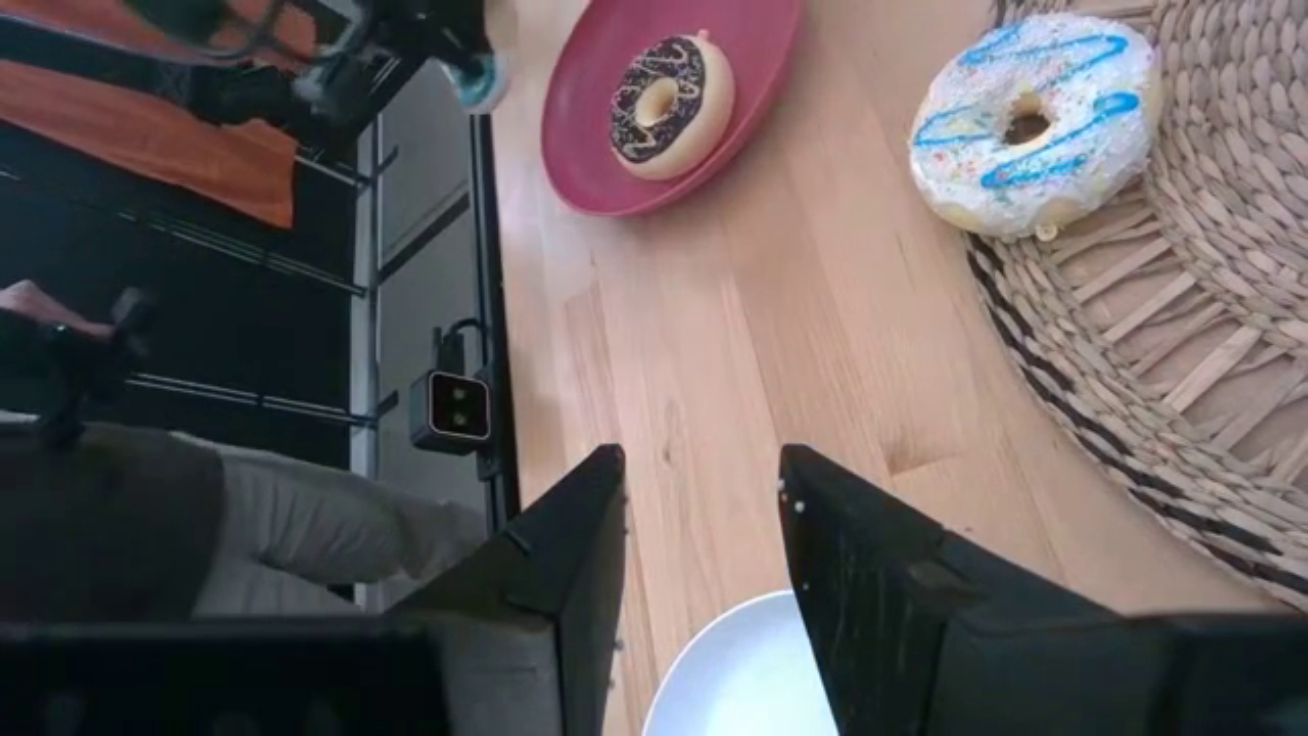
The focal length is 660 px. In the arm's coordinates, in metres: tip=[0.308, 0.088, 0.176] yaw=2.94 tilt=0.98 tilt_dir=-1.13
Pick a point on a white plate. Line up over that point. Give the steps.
White plate: pixel (740, 677)
Spot straight below the gripper: (1020, 552)
Error right in the picture ≈ -0.120 m
Error up in the picture ≈ -0.047 m
Picture right, in the arm's axes = (cos(yaw), sin(yaw)) = (cos(2.94), sin(2.94)) = (-0.980, 0.200)
Picture up, in the arm's axes = (-sin(yaw), cos(yaw)) = (-0.200, -0.980)
Move = error right × picture right + error up × picture up = -0.120 × (-0.980, 0.200) + (-0.047) × (-0.200, -0.980) = (0.127, 0.022) m
Target = tip + move = (0.308, 0.088) + (0.127, 0.022) = (0.435, 0.110) m
Length of the move = √(0.127² + 0.022²) = 0.129 m
Lined up before the move (within 0.02 m)? 0.129 ≥ 0.02, so no
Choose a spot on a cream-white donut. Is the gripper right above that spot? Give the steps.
Cream-white donut: pixel (1033, 123)
Spot straight below the gripper: (1020, 552)
Error right in the picture ≈ 0.040 m
Error up in the picture ≈ 0.152 m
Picture right, in the arm's axes = (cos(yaw), sin(yaw)) = (cos(2.94), sin(2.94)) = (-0.980, 0.200)
Picture up, in the arm's axes = (-sin(yaw), cos(yaw)) = (-0.200, -0.980)
Move = error right × picture right + error up × picture up = 0.040 × (-0.980, 0.200) + 0.152 × (-0.200, -0.980) = (-0.070, -0.141) m
Target = tip + move = (0.308, 0.088) + (-0.070, -0.141) = (0.238, -0.053) m
Length of the move = √((-0.070)² + (-0.141)²) = 0.157 m
Lined up (within 0.02 m)? 0.157 ≥ 0.02, so no
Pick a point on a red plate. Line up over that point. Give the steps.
Red plate: pixel (755, 82)
Spot straight below the gripper: (1020, 552)
Error right in the picture ≈ -0.081 m
Error up in the picture ≈ 0.252 m
Picture right, in the arm's axes = (cos(yaw), sin(yaw)) = (cos(2.94), sin(2.94)) = (-0.980, 0.200)
Picture up, in the arm's axes = (-sin(yaw), cos(yaw)) = (-0.200, -0.980)
Move = error right × picture right + error up × picture up = -0.081 × (-0.980, 0.200) + 0.252 × (-0.200, -0.980) = (0.029, -0.263) m
Target = tip + move = (0.308, 0.088) + (0.029, -0.263) = (0.337, -0.175) m
Length of the move = √(0.029² + (-0.263)²) = 0.265 m
Lined up before the move (within 0.02 m)? 0.265 ≥ 0.02, so no
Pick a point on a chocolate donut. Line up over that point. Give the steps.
Chocolate donut: pixel (663, 97)
Spot straight below the gripper: (1020, 552)
Error right in the picture ≈ -0.132 m
Error up in the picture ≈ 0.261 m
Picture right, in the arm's axes = (cos(yaw), sin(yaw)) = (cos(2.94), sin(2.94)) = (-0.980, 0.200)
Picture up, in the arm's axes = (-sin(yaw), cos(yaw)) = (-0.200, -0.980)
Move = error right × picture right + error up × picture up = -0.132 × (-0.980, 0.200) + 0.261 × (-0.200, -0.980) = (0.077, -0.282) m
Target = tip + move = (0.308, 0.088) + (0.077, -0.282) = (0.385, -0.194) m
Length of the move = √(0.077² + (-0.282)²) = 0.292 m
Lined up before the move (within 0.02 m)? 0.292 ≥ 0.02, so no
